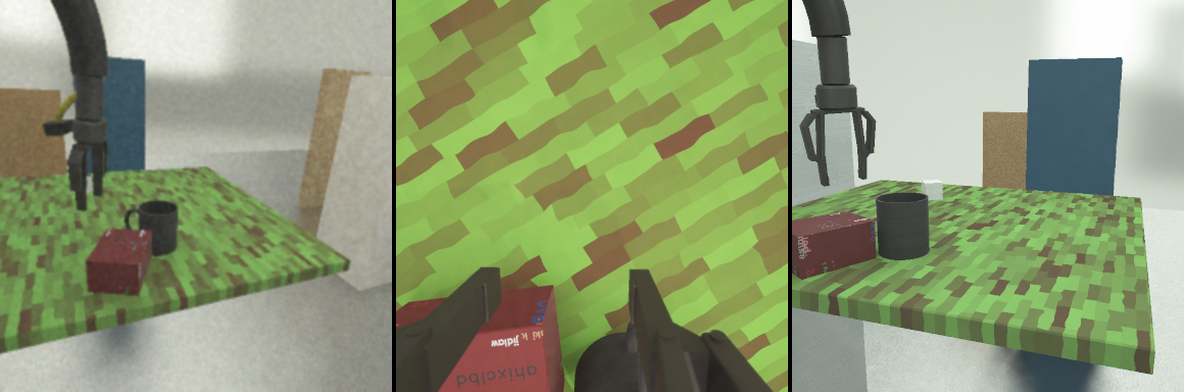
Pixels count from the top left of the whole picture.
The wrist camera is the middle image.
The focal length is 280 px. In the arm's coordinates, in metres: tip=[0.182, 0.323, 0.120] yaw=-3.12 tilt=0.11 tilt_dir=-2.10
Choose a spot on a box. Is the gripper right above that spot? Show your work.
Box: at (504, 344)
Going straight down, the gripper lands at: (574, 234)
Offset right in the image ≈ -0.042 m
Offset up in the image ≈ -0.057 m
Image right, in the arm's axes = (cos(yaw), sin(yaw)) = (cos(-3.12), sin(-3.12)) = (-1.000, -0.022)
Image up, in the arm's axes = (-sin(yaw), cos(yaw)) = (0.022, -1.000)
Move = offset right × image right + offset up × image up = -0.042 × (-1.000, -0.022) + (-0.057) × (0.022, -1.000) = (0.041, 0.058) m
New position = tip + move = (0.182, 0.323) + (0.041, 0.058) = (0.223, 0.381) m
Length of the move = √(0.041² + 0.058²) = 0.071 m
Lined up (within 0.02 m)? 0.071 ≥ 0.02, so no
